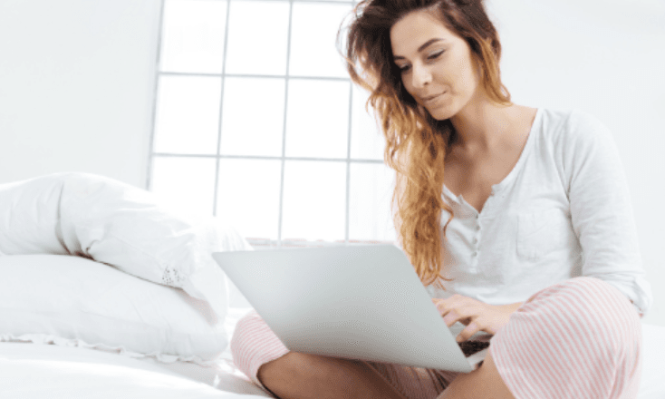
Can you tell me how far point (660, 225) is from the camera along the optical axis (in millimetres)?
2785

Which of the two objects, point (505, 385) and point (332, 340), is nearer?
point (505, 385)

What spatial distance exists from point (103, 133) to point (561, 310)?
2639 millimetres

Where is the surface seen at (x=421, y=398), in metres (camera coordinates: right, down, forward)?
(0.15, 0.32, 0.84)

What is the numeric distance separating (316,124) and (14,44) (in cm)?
162

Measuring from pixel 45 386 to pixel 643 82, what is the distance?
3203mm

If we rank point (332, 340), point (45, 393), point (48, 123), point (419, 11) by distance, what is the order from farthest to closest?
1. point (48, 123)
2. point (419, 11)
3. point (332, 340)
4. point (45, 393)

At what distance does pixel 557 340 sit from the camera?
1.68ft

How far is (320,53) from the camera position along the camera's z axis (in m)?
3.05

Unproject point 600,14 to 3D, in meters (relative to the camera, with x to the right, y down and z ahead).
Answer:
(1.50, -1.04, 2.91)

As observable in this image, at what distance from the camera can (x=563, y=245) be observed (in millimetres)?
962

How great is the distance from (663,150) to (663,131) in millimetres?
109

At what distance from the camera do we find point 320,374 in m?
0.76

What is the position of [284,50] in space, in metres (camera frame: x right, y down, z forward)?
(-0.28, -0.87, 3.03)

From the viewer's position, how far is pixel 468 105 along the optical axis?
3.73ft

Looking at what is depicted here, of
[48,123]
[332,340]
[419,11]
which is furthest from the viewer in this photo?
[48,123]

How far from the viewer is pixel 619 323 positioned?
0.51 metres

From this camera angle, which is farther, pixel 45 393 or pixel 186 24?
pixel 186 24

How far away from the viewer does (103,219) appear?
0.98m

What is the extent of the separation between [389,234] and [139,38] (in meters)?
1.72

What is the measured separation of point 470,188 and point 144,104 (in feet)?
7.22

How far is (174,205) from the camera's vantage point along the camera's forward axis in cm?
106

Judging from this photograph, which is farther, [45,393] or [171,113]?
[171,113]
